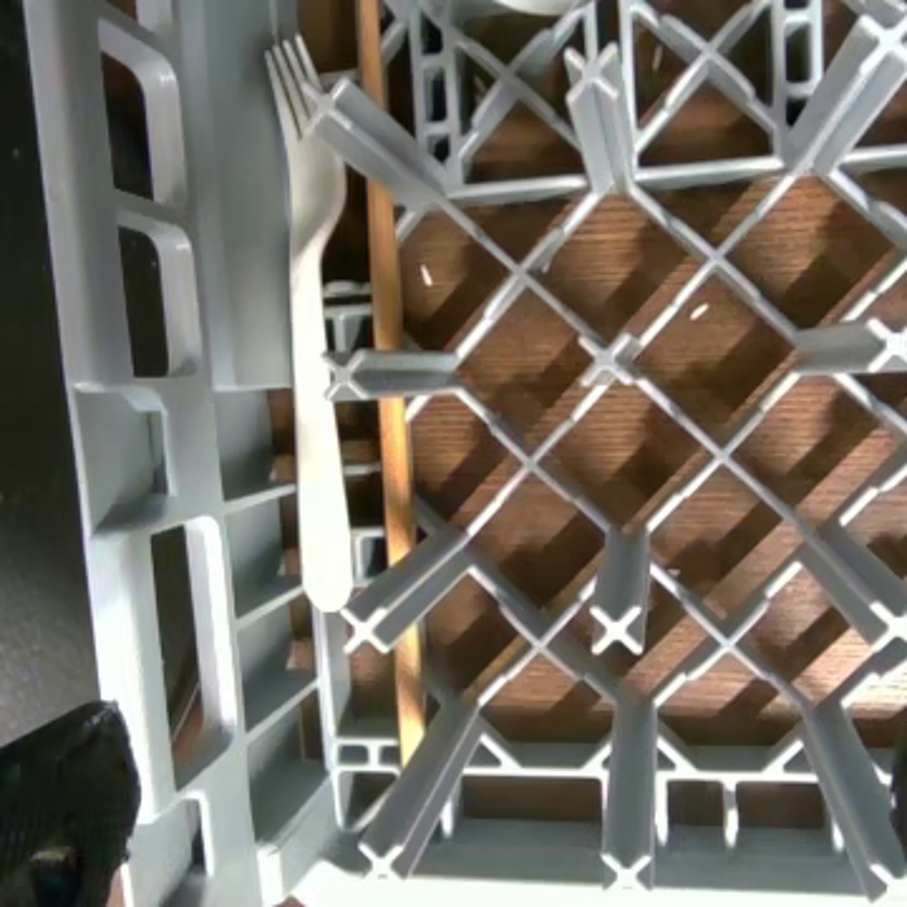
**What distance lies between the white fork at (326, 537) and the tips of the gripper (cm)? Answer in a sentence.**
The fingertips are 15.5 centimeters from the white fork at (326, 537).

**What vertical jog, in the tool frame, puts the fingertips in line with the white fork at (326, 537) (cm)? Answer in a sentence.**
The TCP, moving up or down in the gripper's frame to center on the white fork at (326, 537), needs to go 5.1 centimeters down.

